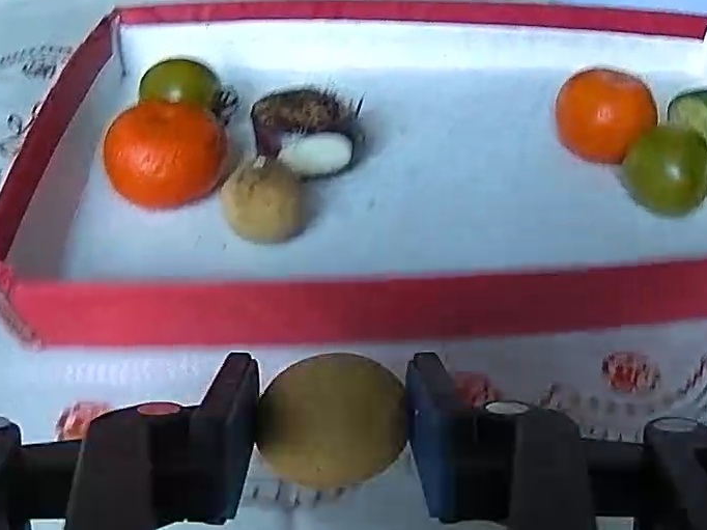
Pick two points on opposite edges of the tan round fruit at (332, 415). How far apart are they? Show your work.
Actual size ≈ 2.6 cm
Endpoints: (332, 354), (332, 489)
Apparent size = 489 - 354 = 135 px
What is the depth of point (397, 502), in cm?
18.5
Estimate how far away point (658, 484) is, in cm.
8.4
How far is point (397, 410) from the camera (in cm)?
14.1
